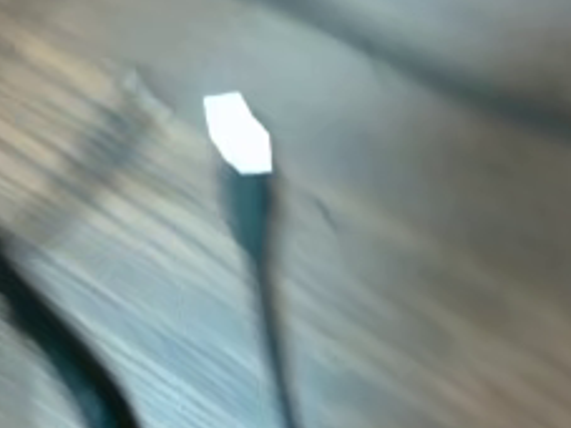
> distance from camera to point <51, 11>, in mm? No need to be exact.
262
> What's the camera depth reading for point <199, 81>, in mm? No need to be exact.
258
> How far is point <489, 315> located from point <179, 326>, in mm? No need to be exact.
102
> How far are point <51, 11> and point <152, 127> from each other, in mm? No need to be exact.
51
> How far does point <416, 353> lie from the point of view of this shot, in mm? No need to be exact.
269
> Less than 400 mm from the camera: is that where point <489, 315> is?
yes
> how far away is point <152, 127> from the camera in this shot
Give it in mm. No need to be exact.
266
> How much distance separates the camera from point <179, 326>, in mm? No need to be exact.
285
